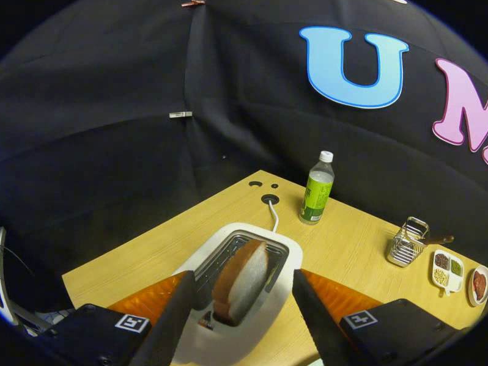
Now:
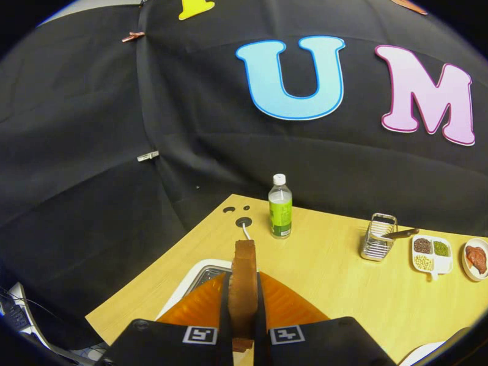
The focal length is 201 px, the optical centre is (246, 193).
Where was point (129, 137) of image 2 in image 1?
[166, 92]
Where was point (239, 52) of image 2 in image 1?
[303, 32]
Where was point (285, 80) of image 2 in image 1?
[346, 66]
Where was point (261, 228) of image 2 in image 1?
[288, 209]
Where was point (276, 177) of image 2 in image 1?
[323, 153]
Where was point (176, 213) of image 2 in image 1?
[194, 179]
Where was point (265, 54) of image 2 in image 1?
[330, 39]
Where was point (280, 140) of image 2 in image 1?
[328, 123]
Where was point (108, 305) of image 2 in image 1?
[91, 267]
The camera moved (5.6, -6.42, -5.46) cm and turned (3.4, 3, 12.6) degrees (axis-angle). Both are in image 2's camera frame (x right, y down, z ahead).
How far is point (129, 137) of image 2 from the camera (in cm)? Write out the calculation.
Match in image 1: (166, 92)
Lens distortion: too large to triangulate
Depth by eye ≈ 73.0 cm
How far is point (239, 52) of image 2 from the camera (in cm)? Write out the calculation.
Match in image 1: (303, 32)
Lens distortion: too large to triangulate
Depth by eye ≈ 50.4 cm
